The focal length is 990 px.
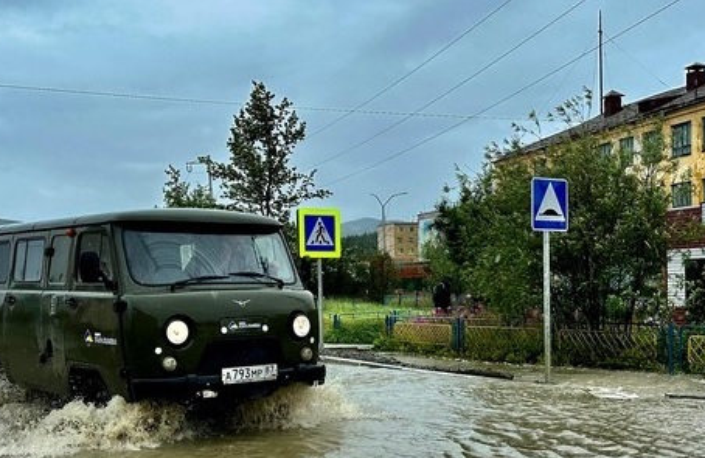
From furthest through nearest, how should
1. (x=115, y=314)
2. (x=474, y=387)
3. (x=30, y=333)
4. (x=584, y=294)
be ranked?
(x=584, y=294), (x=474, y=387), (x=30, y=333), (x=115, y=314)

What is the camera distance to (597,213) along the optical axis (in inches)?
711

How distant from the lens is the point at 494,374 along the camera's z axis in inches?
662

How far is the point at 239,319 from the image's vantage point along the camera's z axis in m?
9.73

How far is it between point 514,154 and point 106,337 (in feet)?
40.5

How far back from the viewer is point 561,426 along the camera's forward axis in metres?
10.9

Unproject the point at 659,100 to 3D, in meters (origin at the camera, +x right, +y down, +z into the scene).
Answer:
(16.02, -6.73, 52.26)

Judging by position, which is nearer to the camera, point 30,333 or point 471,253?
point 30,333

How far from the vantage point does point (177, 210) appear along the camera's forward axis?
34.1 ft

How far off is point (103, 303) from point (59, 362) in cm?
131

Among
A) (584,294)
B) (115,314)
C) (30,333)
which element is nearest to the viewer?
(115,314)

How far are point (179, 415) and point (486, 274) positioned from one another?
34.6 ft

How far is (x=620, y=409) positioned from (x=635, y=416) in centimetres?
67

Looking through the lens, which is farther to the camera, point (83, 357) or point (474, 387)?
point (474, 387)

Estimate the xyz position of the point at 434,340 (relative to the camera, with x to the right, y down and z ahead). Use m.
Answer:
(1.76, 2.43, 21.55)

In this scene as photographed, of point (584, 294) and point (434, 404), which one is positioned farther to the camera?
point (584, 294)

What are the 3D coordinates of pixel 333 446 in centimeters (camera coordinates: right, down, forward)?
(-19, 213, 969)

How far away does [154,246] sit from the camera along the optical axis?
9869 mm

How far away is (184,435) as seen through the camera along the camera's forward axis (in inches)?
394

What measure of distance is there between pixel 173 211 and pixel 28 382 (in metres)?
2.95

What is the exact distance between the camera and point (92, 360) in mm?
9775

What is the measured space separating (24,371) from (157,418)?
2.36 metres

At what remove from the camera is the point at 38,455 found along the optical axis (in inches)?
367
